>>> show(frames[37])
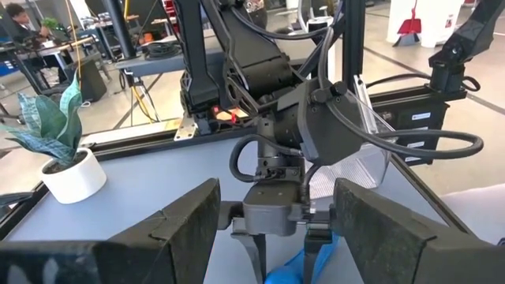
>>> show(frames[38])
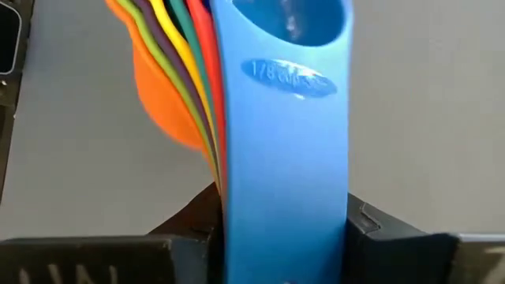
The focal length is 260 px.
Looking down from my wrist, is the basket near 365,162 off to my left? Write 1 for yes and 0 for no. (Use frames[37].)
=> 0
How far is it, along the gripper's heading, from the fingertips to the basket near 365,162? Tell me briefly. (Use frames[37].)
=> Looks like 25.2 cm.
